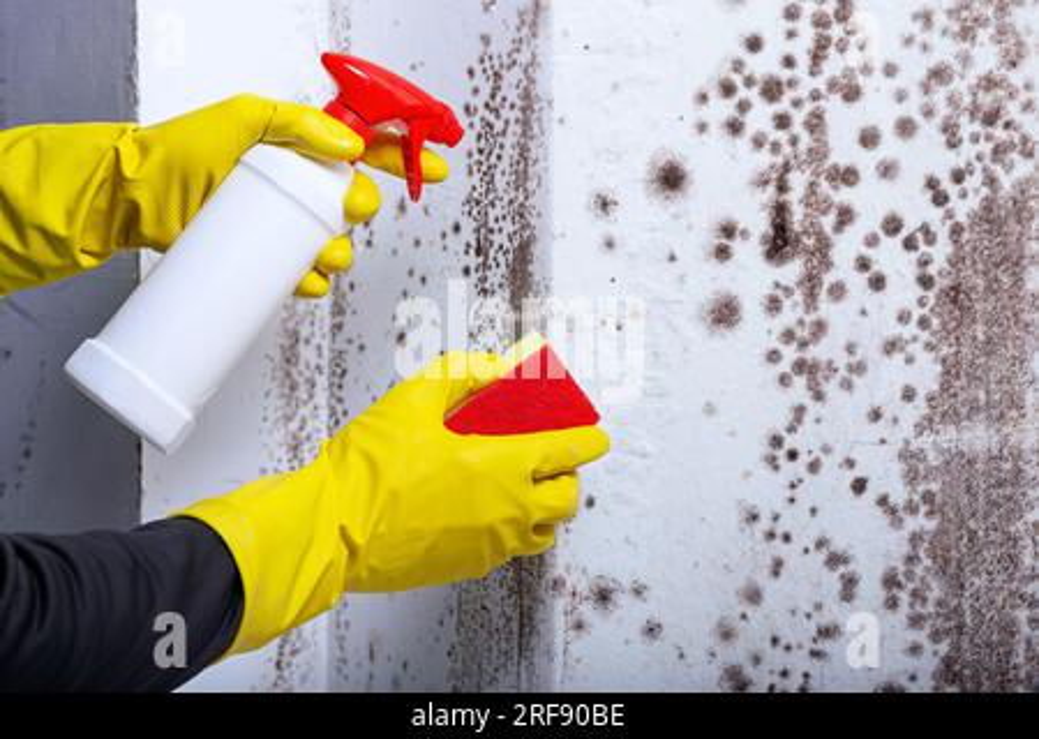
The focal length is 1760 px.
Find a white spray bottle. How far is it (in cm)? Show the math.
Location: (232, 248)
Opposite edges: (107, 409), (407, 81)
Span in pixels = sqrt((407 - 107)**2 + (409 - 81)**2) = 445 px
Real span ~ 25.7 cm
Depth = focal length * real span / span in pixels = 1760 * 25.7 / 445 = 101.6 cm
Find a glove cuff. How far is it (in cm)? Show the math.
Location: (280, 550)
Opposite edges: (280, 633), (285, 474)
Span in pixels = sqrt((285 - 280)**2 + (633 - 474)**2) = 159 px
Real span ~ 9.0 cm
Depth = focal length * real span / span in pixels = 1760 * 9.0 / 159 = 99.6 cm
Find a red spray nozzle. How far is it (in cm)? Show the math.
Location: (389, 105)
Opposite edges: (322, 58), (453, 144)
Span in pixels = sqrt((453 - 322)**2 + (144 - 58)**2) = 157 px
Real span ~ 9.2 cm
Depth = focal length * real span / span in pixels = 1760 * 9.2 / 157 = 103.1 cm
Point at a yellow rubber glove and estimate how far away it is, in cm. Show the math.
Location: (395, 502)
Opposite edges: (238, 566), (594, 428)
Span in pixels = sqrt((594 - 238)**2 + (566 - 428)**2) = 382 px
Real span ~ 22.5 cm
Depth = focal length * real span / span in pixels = 1760 * 22.5 / 382 = 103.7 cm
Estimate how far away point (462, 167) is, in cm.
119.7
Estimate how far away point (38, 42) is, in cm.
118.2
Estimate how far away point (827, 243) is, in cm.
114.1
